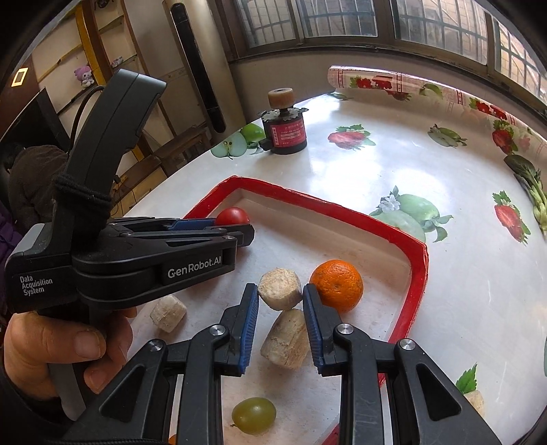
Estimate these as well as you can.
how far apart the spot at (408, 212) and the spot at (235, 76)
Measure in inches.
They're about 81.9 inches apart.
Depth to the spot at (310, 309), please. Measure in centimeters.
Roughly 9.3 centimeters.
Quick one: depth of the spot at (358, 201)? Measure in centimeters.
The depth is 20.4 centimeters.
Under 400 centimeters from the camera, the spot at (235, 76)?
Yes
